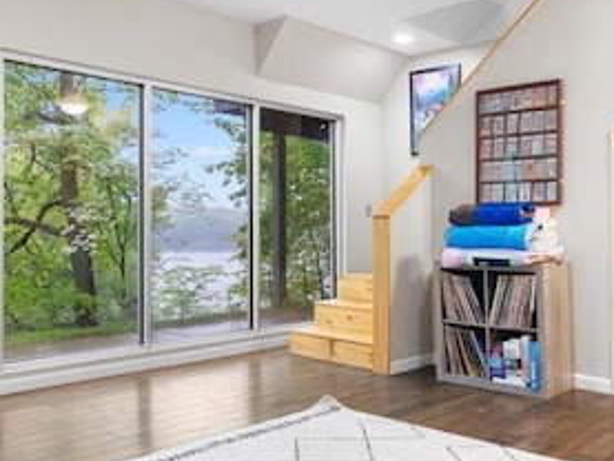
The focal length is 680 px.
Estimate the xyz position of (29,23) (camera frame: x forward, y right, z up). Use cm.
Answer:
(434, -171, 129)

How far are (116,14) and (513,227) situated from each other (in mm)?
3024

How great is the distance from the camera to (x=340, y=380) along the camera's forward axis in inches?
173

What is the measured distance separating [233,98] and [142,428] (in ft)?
9.66

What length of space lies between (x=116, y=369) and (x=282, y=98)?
259cm

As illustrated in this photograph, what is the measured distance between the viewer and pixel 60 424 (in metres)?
3.52

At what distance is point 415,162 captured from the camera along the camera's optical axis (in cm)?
641

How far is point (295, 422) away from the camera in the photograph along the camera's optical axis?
3.42 meters

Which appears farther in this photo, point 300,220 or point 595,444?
point 300,220

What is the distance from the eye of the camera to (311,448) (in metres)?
3.00

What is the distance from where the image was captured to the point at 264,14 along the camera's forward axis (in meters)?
5.28

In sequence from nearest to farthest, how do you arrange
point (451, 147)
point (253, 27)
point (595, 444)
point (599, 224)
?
point (595, 444)
point (599, 224)
point (451, 147)
point (253, 27)

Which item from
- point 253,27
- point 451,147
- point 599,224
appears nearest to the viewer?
point 599,224

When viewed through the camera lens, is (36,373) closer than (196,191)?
Yes

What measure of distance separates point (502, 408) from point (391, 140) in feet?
11.7

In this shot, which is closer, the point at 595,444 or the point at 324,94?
the point at 595,444

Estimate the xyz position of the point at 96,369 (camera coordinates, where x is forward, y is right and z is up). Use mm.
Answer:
(4635, -1394, -927)

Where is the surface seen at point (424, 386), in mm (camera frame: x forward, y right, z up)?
(4150, 738, -970)

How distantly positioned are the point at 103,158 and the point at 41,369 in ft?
4.83

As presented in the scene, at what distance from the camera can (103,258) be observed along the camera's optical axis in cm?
480

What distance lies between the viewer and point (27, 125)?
4.50 meters

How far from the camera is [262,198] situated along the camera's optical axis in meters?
5.83

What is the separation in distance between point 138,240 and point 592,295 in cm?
312
